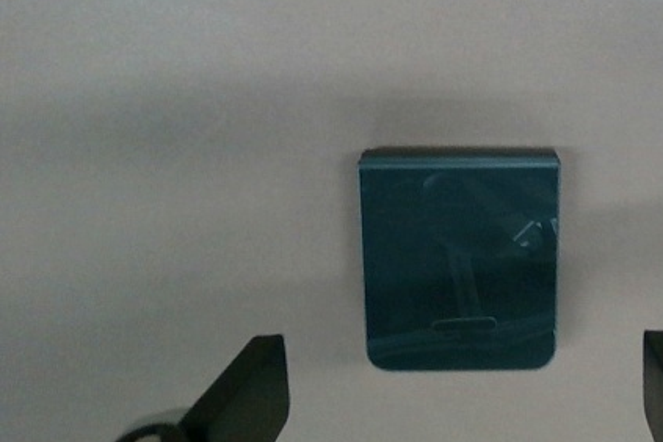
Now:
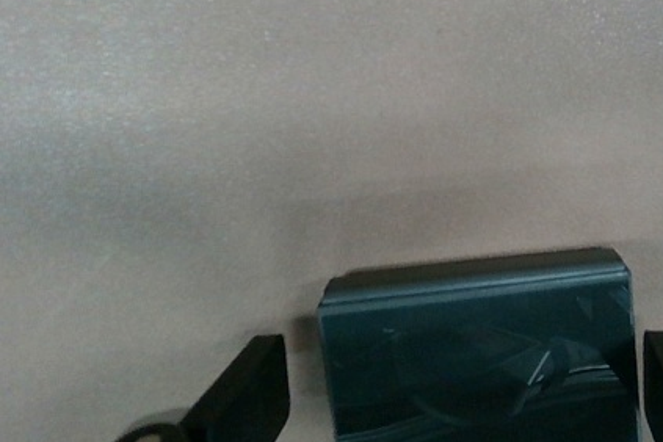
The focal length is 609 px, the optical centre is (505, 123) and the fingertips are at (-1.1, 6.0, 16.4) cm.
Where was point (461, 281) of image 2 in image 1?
[452, 158]
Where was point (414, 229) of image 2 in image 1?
[423, 123]
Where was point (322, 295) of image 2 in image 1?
[359, 158]
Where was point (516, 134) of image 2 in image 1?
[497, 68]
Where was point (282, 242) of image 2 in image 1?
[335, 123]
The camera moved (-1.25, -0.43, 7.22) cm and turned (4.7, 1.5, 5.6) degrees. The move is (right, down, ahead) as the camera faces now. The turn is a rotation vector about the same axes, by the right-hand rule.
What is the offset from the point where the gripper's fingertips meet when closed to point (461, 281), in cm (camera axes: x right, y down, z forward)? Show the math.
Same point in image 1: (452, 158)
Lens distortion: small
Corrected for the turn = (452, 158) rotated by (-4.7, -1.5, -5.6) degrees = (442, 214)
Disparity in y = 214 - 281 = -67 px
Pixels from centre = 214 - 123 = 91 px
Depth = (focal length · move down - pixels from centre · move ahead) / disparity = (609 · (-0.43) - 91 · 7.22) / (-67) = (-261.87 - 657.02) / (-67) = -918.89 / (-67) = 13.7 cm
Right of the camera = (x - centre x) · depth / focal length = (461 - 505) · 13.7 / 609 = -1.0 cm
Down from the camera = (y - centre y) · depth / focal length = (281 - 123) · 13.7 / 609 = 3.6 cm
From the fingertips = (right, down, depth) - fingertips = (-1.0, 3.6, 13.7) - (-1.1, 6.0, 16.4) = (0.1, -2.4, -2.7) cm
If I closed now, would that point be between the fingertips? no
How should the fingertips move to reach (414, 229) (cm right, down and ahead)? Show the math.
Same point in image 1: (423, 123)
Lens distortion: small
Corrected for the turn = (423, 123) rotated by (-4.7, -1.5, -5.6) degrees = (409, 182)
Disparity in y = 182 - 229 = -47 px
Pixels from centre = 182 - 123 = 59 px
Depth = (focal length · move down - pixels from centre · move ahead) / disparity = (609 · (-0.43) - 59 · 7.22) / (-47) = (-261.87 - 425.98) / (-47) = -687.85 / (-47) = 14.6 cm
Right of the camera = (x - centre x) · depth / focal length = (414 - 505) · 14.6 / 609 = -2.2 cm
Down from the camera = (y - centre y) · depth / focal length = (229 - 123) · 14.6 / 609 = 2.5 cm
From the fingertips = (right, down, depth) - fingertips = (-2.2, 2.5, 14.6) - (-1.1, 6.0, 16.4) = (-1.1, -3.5, -1.8) cm
If I closed now, would that point be between the fingertips? no
